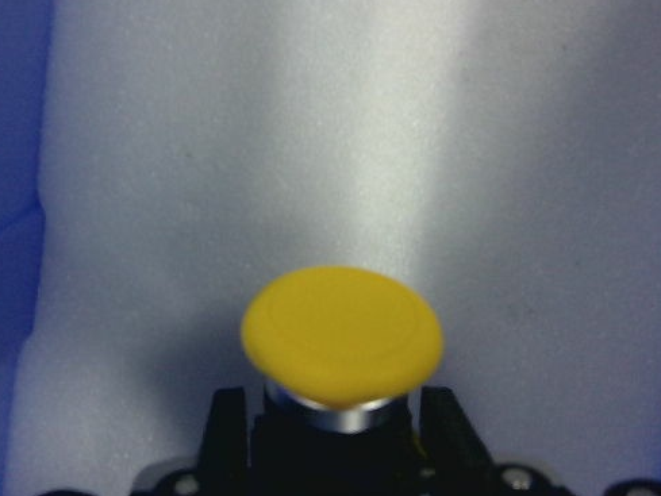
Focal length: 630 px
1. Suppose a haze effect is added that grows stronger toward the bottom of the picture; which of the white foam or the yellow button at 342,335 looks hazier?
The yellow button
2. To move the white foam closer to the middle of the picture, which way would it have to go, left or right?
Left
